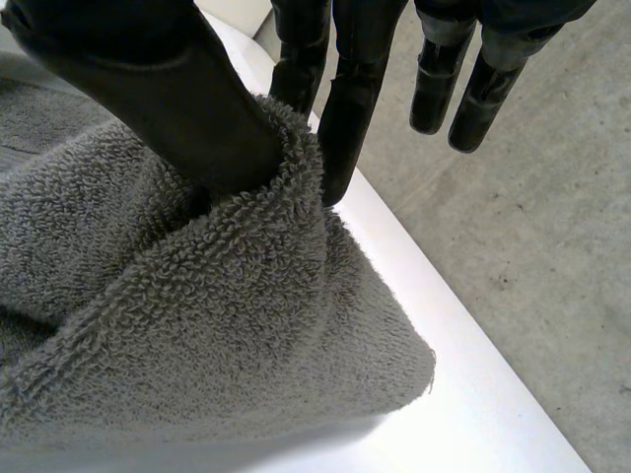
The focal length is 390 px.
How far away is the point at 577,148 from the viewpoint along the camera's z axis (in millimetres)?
555

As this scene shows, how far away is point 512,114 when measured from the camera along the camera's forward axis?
60.8cm

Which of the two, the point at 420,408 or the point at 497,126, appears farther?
the point at 497,126

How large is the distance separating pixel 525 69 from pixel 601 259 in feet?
1.004

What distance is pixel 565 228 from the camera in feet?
1.846

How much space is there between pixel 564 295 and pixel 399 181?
0.319 metres

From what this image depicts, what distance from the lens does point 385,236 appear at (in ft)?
2.024

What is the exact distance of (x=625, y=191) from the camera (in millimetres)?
522

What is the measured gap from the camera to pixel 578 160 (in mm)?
555

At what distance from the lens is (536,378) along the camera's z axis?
1.904 ft

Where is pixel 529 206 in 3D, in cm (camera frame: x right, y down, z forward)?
(33.4, -4.1, 59.1)

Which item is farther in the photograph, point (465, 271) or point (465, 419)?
point (465, 271)

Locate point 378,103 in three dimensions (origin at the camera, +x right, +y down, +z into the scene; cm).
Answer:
(12.8, -25.0, 75.0)

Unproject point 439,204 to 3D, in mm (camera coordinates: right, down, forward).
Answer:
(221, -50, 676)

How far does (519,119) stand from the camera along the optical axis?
602 millimetres

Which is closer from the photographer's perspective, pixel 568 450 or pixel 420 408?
pixel 420 408

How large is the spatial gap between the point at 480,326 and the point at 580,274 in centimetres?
16.4

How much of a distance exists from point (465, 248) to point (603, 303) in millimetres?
200

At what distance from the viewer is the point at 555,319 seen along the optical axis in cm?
56.8

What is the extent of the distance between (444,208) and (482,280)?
5.34 inches
